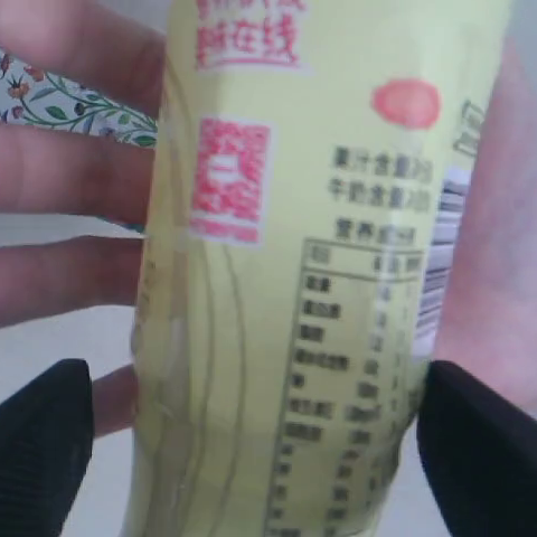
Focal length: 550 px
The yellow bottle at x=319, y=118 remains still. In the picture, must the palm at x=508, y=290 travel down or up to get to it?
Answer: Up.
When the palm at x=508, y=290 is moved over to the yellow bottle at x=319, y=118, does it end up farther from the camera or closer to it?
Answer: Closer.
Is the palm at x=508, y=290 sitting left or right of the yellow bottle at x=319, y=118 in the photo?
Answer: Right.
